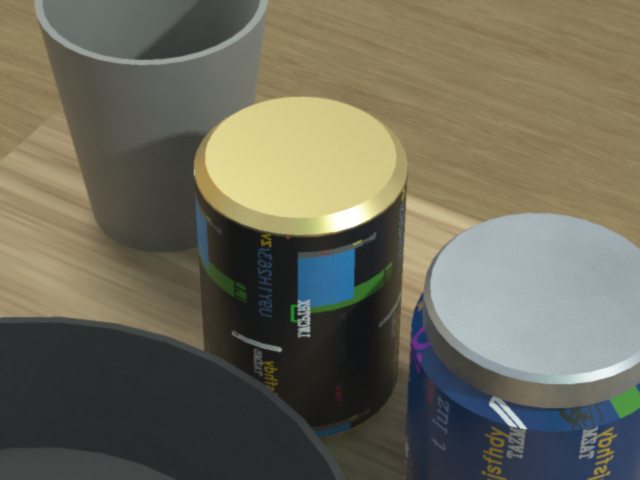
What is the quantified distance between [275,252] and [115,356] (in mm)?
85

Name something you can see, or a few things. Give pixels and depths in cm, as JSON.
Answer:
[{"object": "jar", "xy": [527, 355], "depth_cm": 55.1}, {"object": "cup", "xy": [149, 101], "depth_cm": 66.4}]

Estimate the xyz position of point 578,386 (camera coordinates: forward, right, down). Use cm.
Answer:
(54.6, 8.0, 4.6)

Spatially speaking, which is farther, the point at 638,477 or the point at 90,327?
the point at 90,327

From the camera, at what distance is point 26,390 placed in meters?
0.641

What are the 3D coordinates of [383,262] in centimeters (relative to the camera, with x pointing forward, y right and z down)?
(60.7, 2.2, 0.8)

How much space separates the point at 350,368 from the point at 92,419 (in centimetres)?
9.7

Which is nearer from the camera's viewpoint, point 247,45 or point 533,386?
point 533,386

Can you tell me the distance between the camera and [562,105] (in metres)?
1.848

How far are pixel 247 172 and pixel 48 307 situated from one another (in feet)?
0.480

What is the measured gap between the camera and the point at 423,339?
0.580m

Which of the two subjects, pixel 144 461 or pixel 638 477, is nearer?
pixel 638 477

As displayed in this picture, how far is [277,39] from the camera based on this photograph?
193.4 cm

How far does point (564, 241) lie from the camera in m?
0.591

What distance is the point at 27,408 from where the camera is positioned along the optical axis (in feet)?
2.107

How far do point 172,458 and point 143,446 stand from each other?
0.012 m

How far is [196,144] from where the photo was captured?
687 millimetres

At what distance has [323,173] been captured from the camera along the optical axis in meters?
0.598
